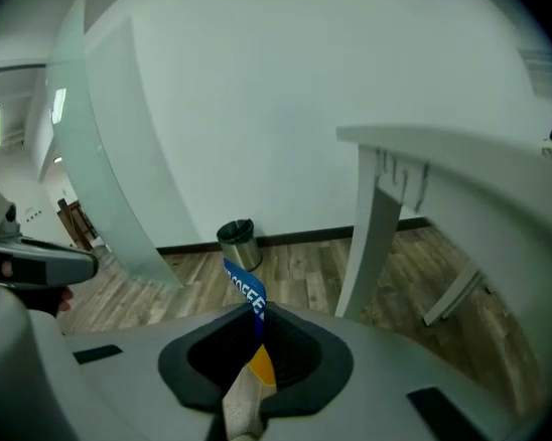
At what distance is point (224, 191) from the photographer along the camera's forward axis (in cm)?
98.2

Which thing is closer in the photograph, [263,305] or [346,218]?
[263,305]

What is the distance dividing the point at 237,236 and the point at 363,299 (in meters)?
0.874

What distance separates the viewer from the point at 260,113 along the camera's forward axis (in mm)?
747

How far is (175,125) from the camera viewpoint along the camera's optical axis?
2.505 feet

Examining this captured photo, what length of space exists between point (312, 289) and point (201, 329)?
84.7 cm

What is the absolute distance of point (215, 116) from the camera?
75.0 cm

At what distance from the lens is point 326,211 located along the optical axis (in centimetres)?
102.5

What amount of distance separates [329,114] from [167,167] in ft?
3.581

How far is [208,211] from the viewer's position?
1063 millimetres

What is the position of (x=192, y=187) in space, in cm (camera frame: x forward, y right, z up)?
(97.1, -58.2, 23.7)

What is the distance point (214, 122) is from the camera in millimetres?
768

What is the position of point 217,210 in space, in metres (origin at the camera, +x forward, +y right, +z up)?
(1.057, -0.428, 0.073)

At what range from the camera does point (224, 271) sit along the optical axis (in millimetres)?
1022

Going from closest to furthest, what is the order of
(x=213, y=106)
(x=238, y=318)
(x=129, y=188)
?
(x=238, y=318) < (x=213, y=106) < (x=129, y=188)

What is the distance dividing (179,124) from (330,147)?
93.3cm

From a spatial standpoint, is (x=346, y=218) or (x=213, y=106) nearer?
(x=213, y=106)

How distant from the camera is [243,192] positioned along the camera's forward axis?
98.1 cm

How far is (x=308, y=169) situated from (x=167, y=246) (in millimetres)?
1416

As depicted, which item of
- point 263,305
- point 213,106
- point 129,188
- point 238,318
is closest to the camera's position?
point 238,318

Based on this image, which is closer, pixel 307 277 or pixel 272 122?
pixel 272 122

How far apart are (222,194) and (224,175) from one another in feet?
0.447

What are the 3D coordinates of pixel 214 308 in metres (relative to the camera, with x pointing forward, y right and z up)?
(0.766, -0.357, -0.518)
